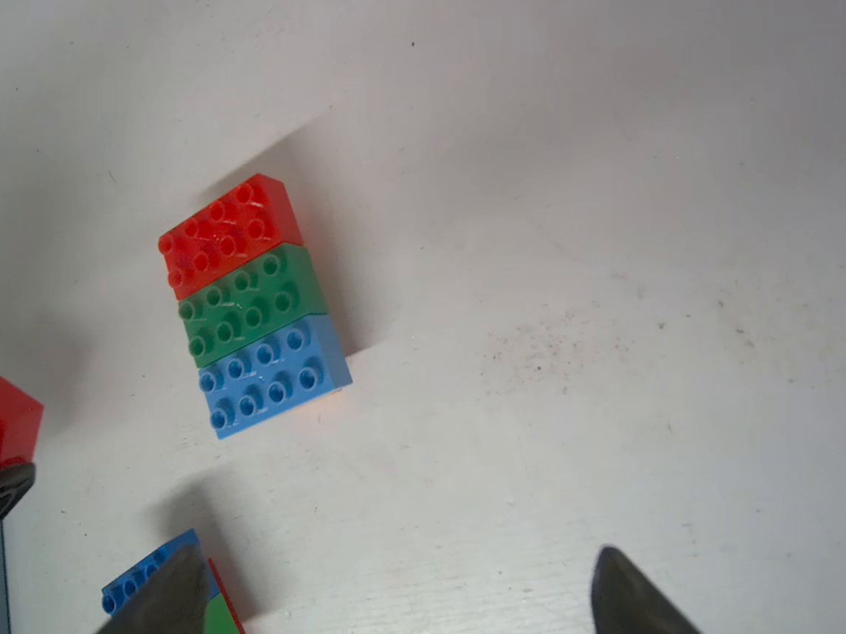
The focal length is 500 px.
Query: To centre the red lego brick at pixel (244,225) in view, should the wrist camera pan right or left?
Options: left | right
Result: left
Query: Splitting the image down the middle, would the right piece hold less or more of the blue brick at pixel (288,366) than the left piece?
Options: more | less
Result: less
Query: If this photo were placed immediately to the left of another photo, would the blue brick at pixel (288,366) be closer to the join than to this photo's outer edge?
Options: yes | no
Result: no
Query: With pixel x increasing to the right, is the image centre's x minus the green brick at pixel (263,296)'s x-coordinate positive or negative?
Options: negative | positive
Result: positive
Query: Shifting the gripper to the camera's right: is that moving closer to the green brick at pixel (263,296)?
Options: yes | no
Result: no
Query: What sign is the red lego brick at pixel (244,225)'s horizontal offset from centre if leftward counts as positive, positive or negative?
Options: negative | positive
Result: positive
